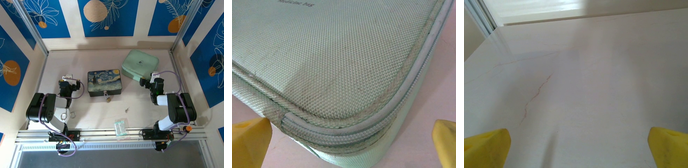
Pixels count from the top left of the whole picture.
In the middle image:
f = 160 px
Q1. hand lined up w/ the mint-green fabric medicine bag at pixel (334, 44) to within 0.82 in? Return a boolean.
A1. False

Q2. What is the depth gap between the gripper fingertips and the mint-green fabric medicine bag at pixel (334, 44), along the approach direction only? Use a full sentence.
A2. In the gripper's forward direction, the gap from the tips to the mint-green fabric medicine bag at pixel (334, 44) measures 3.3 cm.

